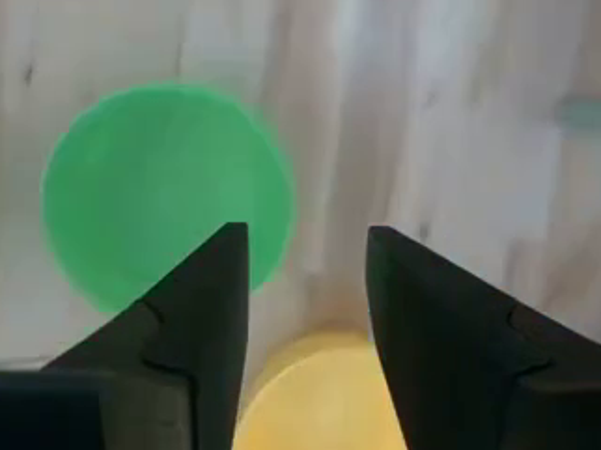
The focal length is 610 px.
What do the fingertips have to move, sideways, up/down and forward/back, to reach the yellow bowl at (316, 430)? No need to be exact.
right: 3 centimetres; down: 22 centimetres; forward: 18 centimetres
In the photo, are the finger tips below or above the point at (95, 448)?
above
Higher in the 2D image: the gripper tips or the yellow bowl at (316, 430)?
the gripper tips
